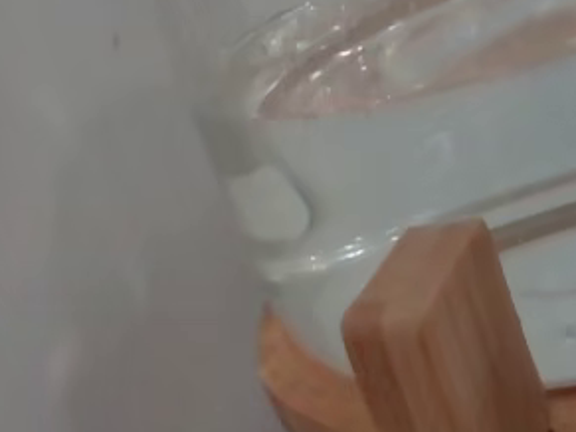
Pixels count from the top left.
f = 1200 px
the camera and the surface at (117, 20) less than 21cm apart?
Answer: no
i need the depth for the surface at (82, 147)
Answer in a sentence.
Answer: It's about 36.3cm away.
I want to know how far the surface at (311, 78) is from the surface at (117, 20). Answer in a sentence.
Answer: That's roughly 14.5cm.
